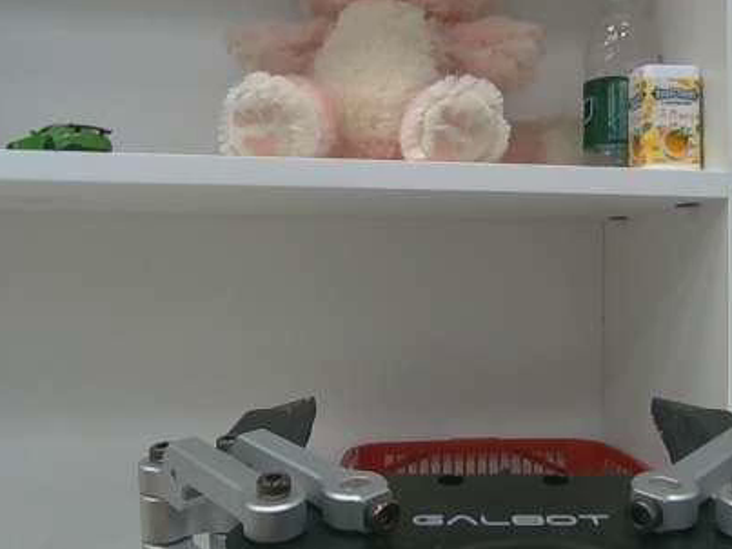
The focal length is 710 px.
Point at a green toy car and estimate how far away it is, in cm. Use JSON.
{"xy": [66, 135], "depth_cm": 44.6}
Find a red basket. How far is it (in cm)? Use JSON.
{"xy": [469, 457], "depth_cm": 66.8}
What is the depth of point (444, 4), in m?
0.58
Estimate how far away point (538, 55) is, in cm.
56.4
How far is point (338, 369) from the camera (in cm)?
66.7
